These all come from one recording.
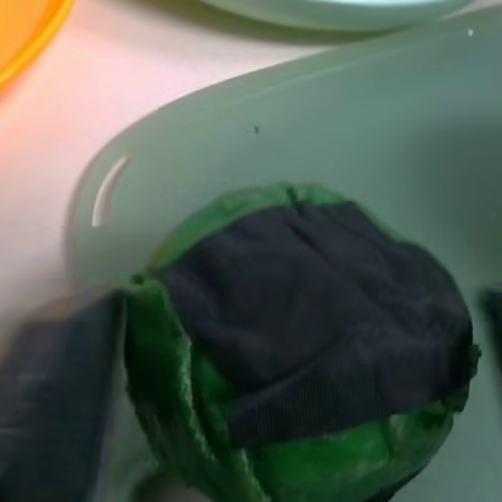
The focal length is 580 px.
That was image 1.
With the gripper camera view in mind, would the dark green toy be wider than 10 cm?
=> no
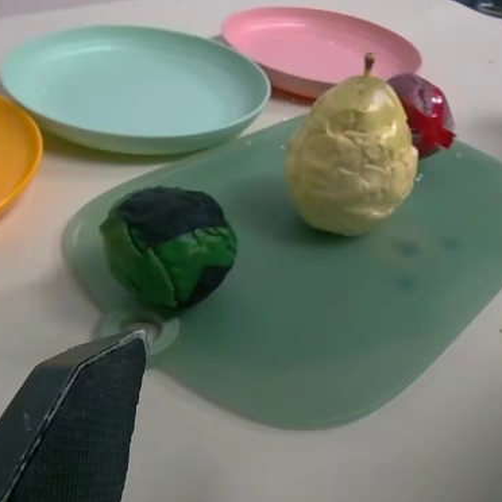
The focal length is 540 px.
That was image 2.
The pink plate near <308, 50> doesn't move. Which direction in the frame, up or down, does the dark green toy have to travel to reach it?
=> up
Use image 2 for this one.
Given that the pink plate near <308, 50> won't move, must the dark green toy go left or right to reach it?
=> right
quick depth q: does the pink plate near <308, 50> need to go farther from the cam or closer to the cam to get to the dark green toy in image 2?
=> closer
